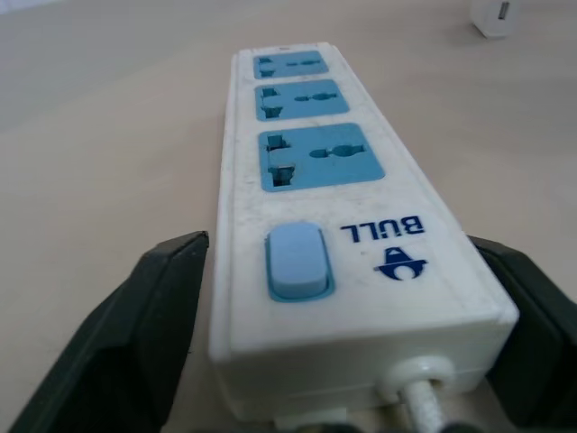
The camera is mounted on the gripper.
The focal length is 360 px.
1. How far back from the lens is the surface at (342,142)?
1. 49 mm 2. 23 mm 3. 105 mm
3.
2. The surface at (271,115) or the surface at (343,380), which one's closer?
1. the surface at (343,380) 2. the surface at (271,115)
1.
3. I'm trying to figure out how much farther back the surface at (238,88) is than the surface at (268,400). Any idea?
1. 35 mm 2. 72 mm
2.
4. Which is at a greater distance from the camera, the surface at (351,197) or the surface at (422,392)?
1. the surface at (351,197) 2. the surface at (422,392)
1.
5. Estimate, in the real 3D scene, the distance from the surface at (271,115) to the surface at (238,88).
1. 25 mm 2. 15 mm
1.
